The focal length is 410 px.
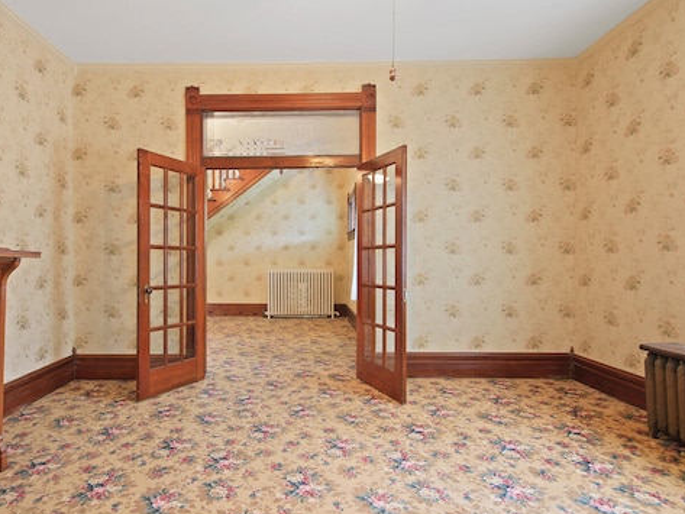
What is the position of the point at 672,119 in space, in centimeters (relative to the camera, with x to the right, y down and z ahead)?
(214, -90, 295)

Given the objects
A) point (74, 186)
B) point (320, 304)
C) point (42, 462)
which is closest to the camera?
point (42, 462)

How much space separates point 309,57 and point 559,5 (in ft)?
6.09

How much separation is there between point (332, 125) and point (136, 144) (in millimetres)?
1774

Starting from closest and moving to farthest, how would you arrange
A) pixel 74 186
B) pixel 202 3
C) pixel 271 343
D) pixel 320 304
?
pixel 202 3, pixel 74 186, pixel 271 343, pixel 320 304

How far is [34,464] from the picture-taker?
1927 millimetres

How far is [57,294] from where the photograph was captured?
3193 mm

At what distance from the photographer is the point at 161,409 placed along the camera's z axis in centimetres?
275

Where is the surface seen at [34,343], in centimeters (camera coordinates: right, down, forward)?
(-239, 67, 289)

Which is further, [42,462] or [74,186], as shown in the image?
[74,186]

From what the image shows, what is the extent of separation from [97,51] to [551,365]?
4.76 metres

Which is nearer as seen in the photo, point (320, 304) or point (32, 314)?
point (32, 314)

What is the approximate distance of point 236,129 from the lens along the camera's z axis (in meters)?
3.65

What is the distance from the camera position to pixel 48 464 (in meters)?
1.94

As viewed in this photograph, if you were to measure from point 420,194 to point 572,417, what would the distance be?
2.03m

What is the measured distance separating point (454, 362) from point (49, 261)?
141 inches

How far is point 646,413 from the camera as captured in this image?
2.84 metres

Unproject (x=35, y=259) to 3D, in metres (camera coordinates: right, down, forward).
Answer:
(-2.39, 0.02, 2.91)

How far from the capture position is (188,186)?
3457 millimetres

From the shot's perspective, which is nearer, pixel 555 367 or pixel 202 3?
pixel 202 3

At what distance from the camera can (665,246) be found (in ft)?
9.83

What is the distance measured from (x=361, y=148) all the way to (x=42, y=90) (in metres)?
2.66

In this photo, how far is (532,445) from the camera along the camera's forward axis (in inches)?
97.0
